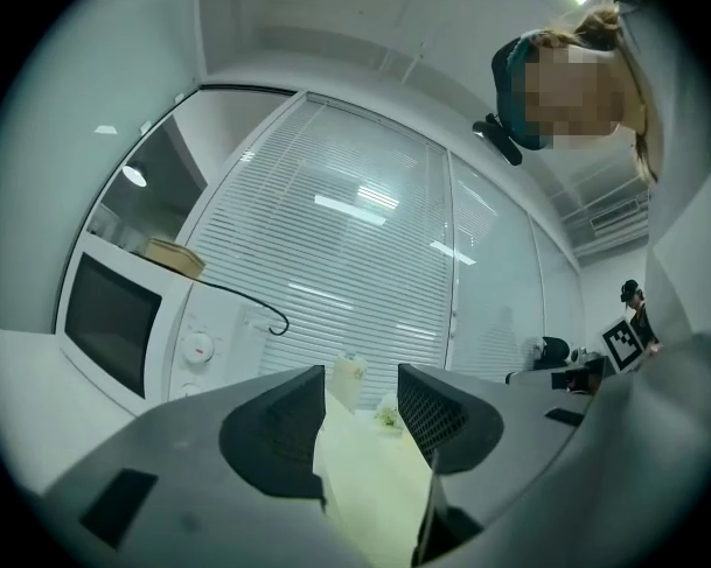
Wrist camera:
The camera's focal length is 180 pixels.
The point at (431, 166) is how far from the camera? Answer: About 92.0 centimetres from the camera.
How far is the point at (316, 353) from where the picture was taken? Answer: Estimated at 54.3 centimetres.
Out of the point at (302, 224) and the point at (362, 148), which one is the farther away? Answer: That's the point at (362, 148).
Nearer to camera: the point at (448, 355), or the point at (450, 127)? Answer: The closer one is the point at (448, 355).
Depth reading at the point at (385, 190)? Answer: 76.6 centimetres.
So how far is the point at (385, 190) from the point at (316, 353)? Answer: My estimate is 75.5 centimetres.
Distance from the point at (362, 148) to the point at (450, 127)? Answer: Looks like 108.7 centimetres.
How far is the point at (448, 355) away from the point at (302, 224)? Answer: That's roughly 77.7 centimetres.
